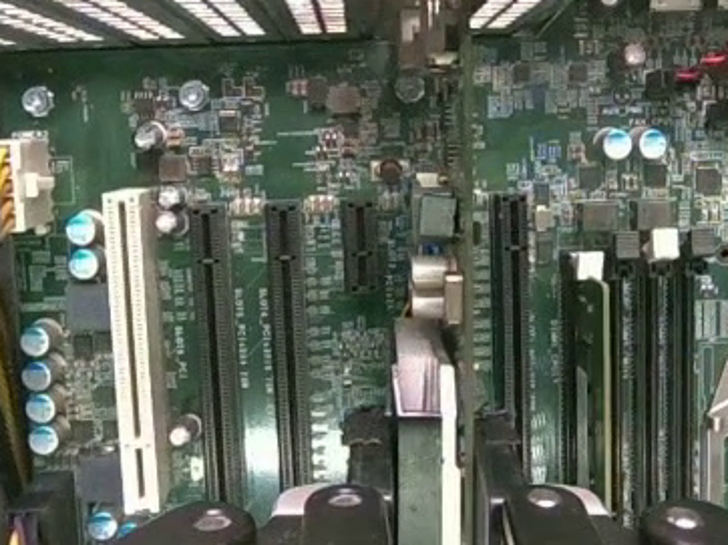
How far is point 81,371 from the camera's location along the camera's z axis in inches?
8.86

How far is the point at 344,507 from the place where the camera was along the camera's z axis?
109 mm

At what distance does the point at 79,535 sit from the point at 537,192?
0.160m

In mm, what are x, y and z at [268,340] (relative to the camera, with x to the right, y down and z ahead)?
(-26, 19, 224)

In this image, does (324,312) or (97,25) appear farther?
(324,312)

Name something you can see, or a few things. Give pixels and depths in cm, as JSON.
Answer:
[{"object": "gpu", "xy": [429, 419], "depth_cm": 14.1}]

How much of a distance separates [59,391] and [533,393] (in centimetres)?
13.2

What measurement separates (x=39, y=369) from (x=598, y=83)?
171 mm

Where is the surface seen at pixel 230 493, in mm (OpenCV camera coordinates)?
(-37, 61, 228)

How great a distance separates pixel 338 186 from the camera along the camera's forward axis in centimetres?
21.8

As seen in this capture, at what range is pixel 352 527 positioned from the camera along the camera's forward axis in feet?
0.336

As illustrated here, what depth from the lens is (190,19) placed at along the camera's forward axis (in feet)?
0.559

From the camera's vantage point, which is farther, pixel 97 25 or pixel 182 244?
pixel 182 244

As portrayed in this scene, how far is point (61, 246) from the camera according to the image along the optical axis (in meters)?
0.220

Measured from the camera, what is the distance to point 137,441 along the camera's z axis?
0.215 metres

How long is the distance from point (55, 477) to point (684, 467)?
0.177 meters

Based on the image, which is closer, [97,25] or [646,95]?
[97,25]

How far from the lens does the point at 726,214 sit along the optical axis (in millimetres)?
219
